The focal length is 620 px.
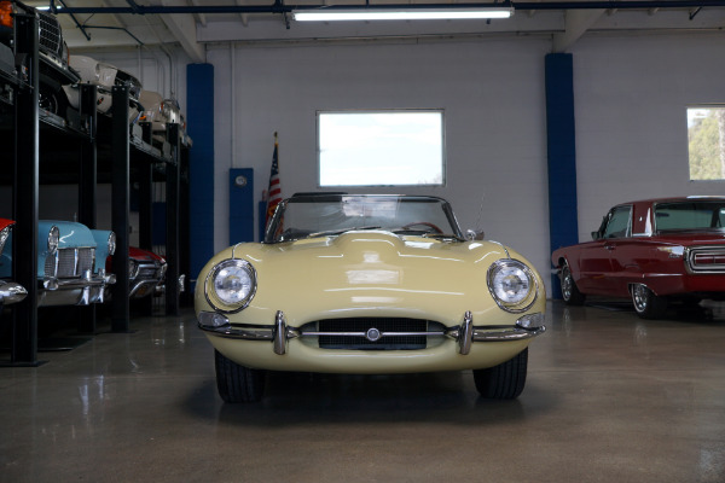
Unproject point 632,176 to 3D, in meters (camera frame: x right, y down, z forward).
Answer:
(4.82, -1.15, 10.98)

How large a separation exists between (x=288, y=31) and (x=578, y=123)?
541cm

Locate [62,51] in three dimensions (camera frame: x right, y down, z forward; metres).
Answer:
(-2.49, -1.58, 5.10)

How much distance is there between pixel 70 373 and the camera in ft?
12.4

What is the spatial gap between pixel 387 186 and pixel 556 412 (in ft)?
27.5

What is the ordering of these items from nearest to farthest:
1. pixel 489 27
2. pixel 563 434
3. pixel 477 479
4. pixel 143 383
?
pixel 477 479 < pixel 563 434 < pixel 143 383 < pixel 489 27

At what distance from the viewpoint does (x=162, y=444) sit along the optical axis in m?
2.30

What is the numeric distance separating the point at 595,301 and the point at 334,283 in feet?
26.7

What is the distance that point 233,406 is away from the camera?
2.88m

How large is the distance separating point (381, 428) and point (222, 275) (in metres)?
0.94

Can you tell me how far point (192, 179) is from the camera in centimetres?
1097

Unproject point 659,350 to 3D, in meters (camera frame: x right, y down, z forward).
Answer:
(2.18, 0.80, 4.52)

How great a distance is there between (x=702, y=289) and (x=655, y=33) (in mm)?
6941

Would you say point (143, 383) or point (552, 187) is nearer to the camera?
point (143, 383)

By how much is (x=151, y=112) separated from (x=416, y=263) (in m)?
6.45

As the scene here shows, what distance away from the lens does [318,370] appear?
2.54 meters

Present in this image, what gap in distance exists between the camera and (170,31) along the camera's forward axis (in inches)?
411

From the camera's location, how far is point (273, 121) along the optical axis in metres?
11.0

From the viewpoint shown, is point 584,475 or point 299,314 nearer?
point 584,475

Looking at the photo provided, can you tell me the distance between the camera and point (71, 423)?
2.62 m

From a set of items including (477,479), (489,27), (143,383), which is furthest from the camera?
(489,27)

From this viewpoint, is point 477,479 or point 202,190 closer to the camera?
point 477,479

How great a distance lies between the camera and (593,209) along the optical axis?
432 inches
